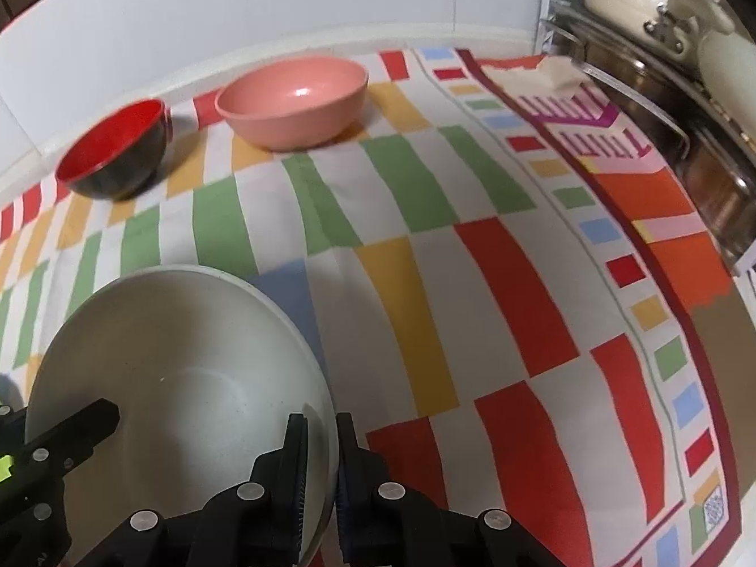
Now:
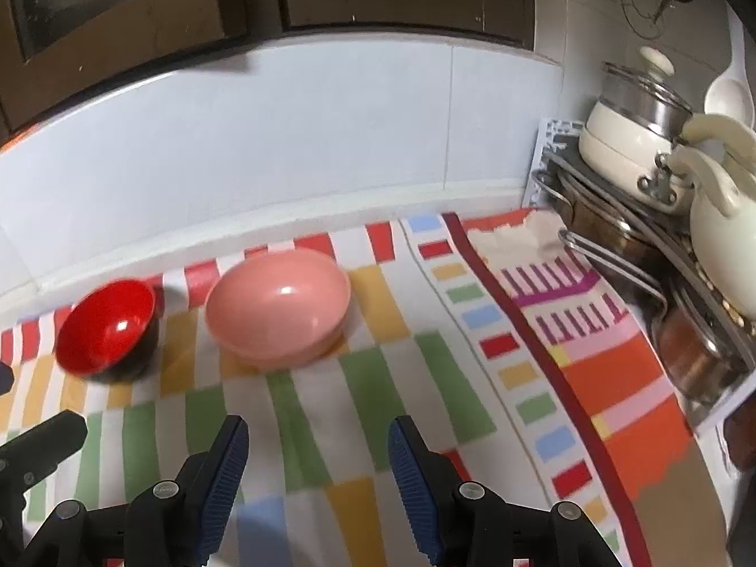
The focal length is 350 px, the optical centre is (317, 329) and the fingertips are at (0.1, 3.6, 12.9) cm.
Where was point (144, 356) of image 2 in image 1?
[150, 161]
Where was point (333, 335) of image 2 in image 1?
[351, 114]
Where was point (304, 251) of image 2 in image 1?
[317, 57]
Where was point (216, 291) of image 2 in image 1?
[228, 91]
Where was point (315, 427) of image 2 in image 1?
[339, 194]
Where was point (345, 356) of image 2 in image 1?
[366, 140]
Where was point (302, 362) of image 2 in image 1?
[321, 141]
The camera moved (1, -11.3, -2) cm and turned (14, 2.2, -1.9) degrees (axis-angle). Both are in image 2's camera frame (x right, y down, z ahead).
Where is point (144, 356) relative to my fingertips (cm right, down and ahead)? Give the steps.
Match in image 1: (150, 161)
Lens distortion: too large to triangulate
Depth by eye ≈ 28.9 cm
Right of the camera ≈ -15.7 cm
Down from the camera ≈ 2.4 cm
From the fingertips = (right, down, depth) - fingertips = (-15.7, 2.4, 28.9) - (0.1, 3.6, 12.9) = (-15.8, -1.2, 16.0) cm
Would the fingertips close on that exact spot? no
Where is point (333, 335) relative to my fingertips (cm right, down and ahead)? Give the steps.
Match in image 1: (351, 114)
Lens distortion: too large to triangulate
Depth by eye ≈ 27.8 cm
Right of the camera = (x - centre x) * depth / focal length = (333 - 317) * 27.8 / 350 = 1.3 cm
Down from the camera = (y - centre y) * depth / focal length = (335 - 329) * 27.8 / 350 = 0.5 cm
From the fingertips = (right, down, depth) - fingertips = (1.3, 0.5, 27.8) - (0.1, 3.6, 12.9) = (1.2, -3.1, 14.9) cm
Would the fingertips close on that exact spot? no
